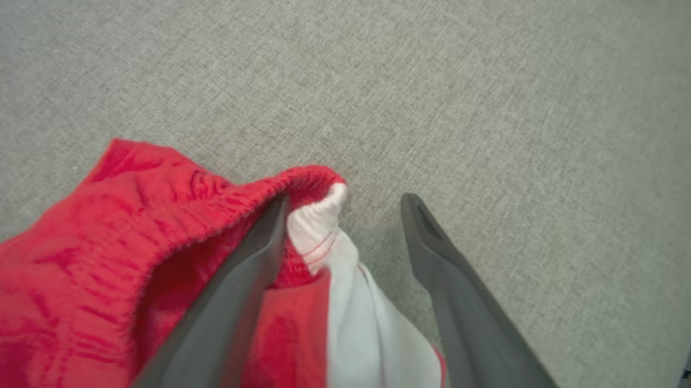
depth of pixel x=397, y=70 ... 124 mm
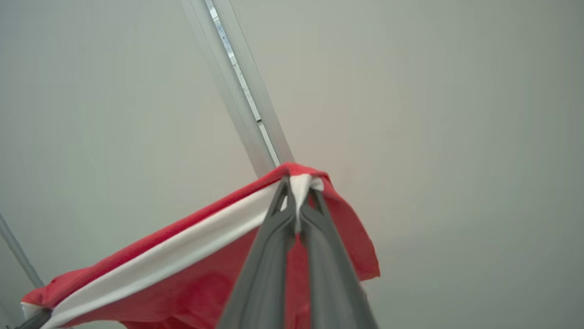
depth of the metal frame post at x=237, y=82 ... 413 mm
